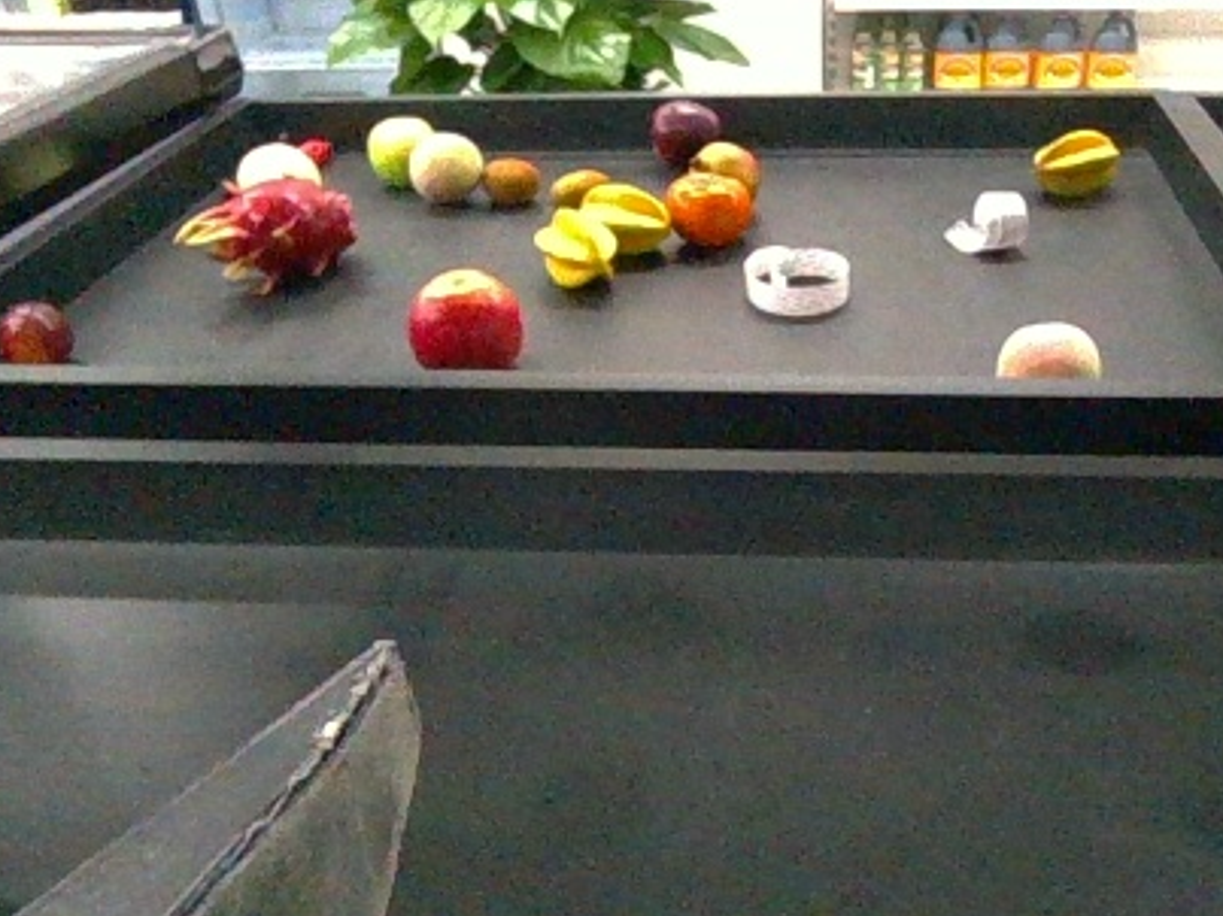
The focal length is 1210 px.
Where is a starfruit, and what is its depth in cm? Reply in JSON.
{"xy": [1078, 165], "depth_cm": 132.3}
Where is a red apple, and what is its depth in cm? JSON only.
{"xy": [34, 332], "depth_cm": 102.5}
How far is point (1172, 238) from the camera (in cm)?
124.7
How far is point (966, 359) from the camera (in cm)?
105.8
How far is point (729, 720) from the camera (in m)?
0.698
